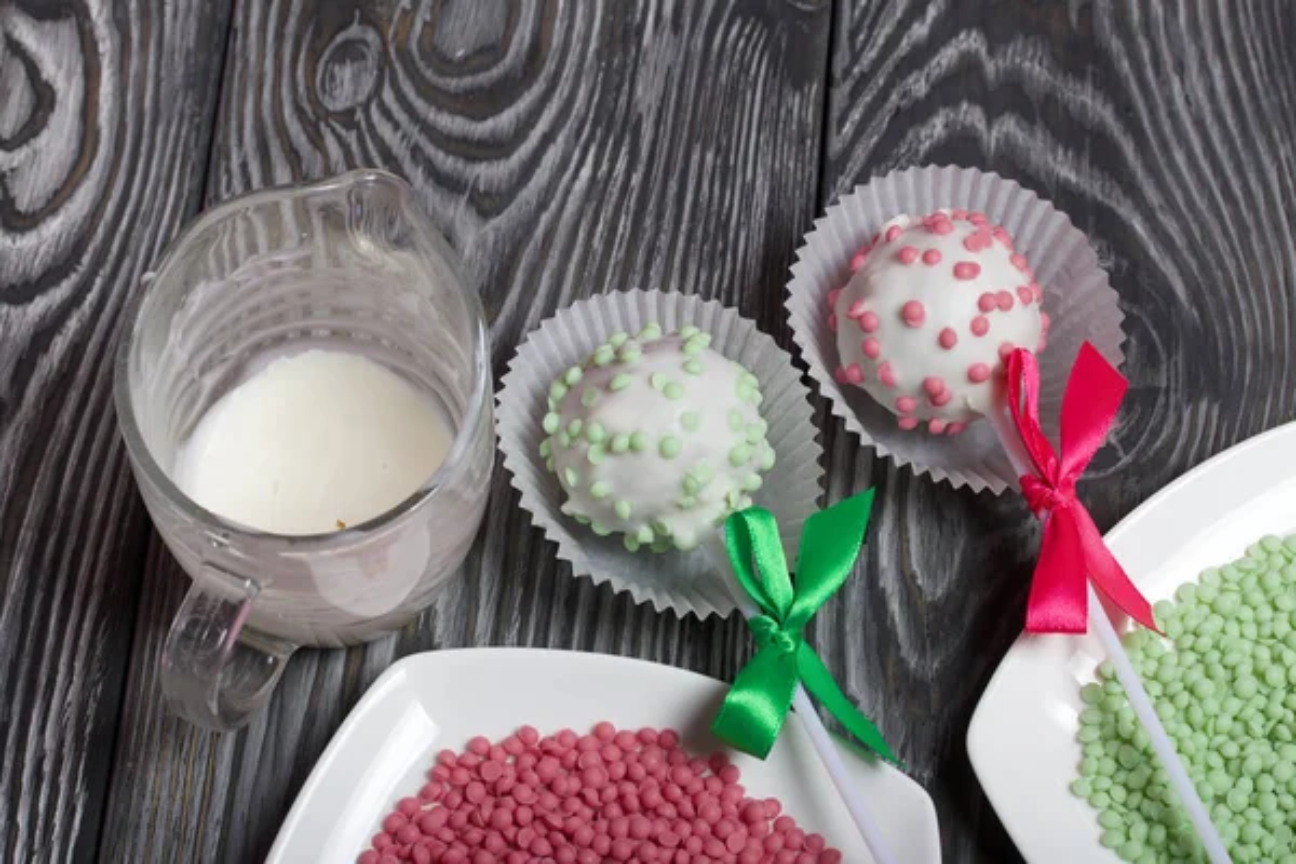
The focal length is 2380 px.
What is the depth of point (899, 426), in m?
0.506
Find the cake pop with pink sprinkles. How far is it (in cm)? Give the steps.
Pixel: (936, 318)
Edges: (891, 409), (986, 219)
Size in pixels = √((986 − 891)² + (409 − 219)²) = 212 px
True size ≈ 4.3 cm
Distance from the camera = focal length × true size / size in pixels = 2380 × 4.3 / 212 = 48.3 cm
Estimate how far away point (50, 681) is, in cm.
48.9
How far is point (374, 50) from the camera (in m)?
0.549
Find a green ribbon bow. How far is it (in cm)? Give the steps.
Pixel: (789, 623)
Edges: (767, 754), (813, 515)
Size in pixels = √((813 − 767)² + (754 − 515)²) = 243 px
True size ≈ 4.8 cm
Distance from the camera = focal length × true size / size in pixels = 2380 × 4.8 / 243 = 47.0 cm
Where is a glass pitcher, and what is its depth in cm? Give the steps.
Pixel: (227, 340)
Edges: (240, 724), (335, 180)
Size in pixels = √((335 − 240)² + (724 − 180)²) = 552 px
True size ≈ 10.7 cm
Distance from the camera = focal length × true size / size in pixels = 2380 × 10.7 / 552 = 46.1 cm
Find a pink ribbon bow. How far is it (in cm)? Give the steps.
Pixel: (1059, 495)
Edges: (1078, 631), (1081, 346)
Size in pixels = √((1081 − 1078)² + (631 − 346)²) = 285 px
True size ≈ 5.8 cm
Distance from the camera = focal length × true size / size in pixels = 2380 × 5.8 / 285 = 48.4 cm
